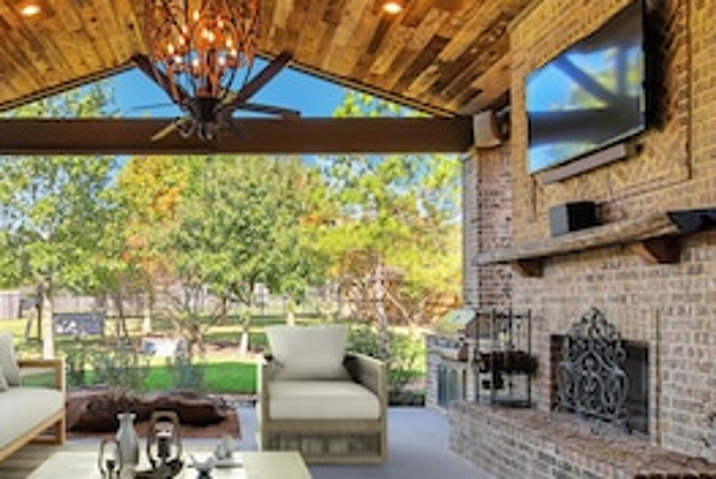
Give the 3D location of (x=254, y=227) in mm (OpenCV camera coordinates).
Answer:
(-1419, -146, 10128)

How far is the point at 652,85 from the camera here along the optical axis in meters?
4.21

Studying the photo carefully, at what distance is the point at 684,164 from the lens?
13.1ft

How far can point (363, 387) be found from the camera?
5773mm

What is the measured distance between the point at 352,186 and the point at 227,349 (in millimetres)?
2858

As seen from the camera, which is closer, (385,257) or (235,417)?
(235,417)

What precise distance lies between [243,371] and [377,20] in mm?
5810

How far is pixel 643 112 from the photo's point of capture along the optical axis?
4172 mm

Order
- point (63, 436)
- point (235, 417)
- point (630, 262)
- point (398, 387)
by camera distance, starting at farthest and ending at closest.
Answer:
point (398, 387) > point (235, 417) > point (63, 436) > point (630, 262)

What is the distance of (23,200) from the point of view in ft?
31.2

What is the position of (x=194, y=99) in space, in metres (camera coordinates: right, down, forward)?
(-0.89, -0.74, 4.10)

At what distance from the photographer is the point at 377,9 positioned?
6012mm

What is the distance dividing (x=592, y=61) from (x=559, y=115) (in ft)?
1.61

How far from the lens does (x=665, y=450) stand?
13.0 feet

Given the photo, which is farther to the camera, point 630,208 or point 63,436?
point 63,436

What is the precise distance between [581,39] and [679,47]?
33.0 inches

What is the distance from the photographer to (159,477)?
3.29 meters

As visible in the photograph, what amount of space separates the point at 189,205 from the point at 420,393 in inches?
153

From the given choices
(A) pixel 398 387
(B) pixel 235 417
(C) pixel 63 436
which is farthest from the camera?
(A) pixel 398 387

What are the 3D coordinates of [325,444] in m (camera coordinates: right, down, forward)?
(-0.25, 1.44, 5.29)

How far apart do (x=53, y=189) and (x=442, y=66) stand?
543 centimetres

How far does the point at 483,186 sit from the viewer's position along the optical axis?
7.92 m

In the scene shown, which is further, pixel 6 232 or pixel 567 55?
pixel 6 232
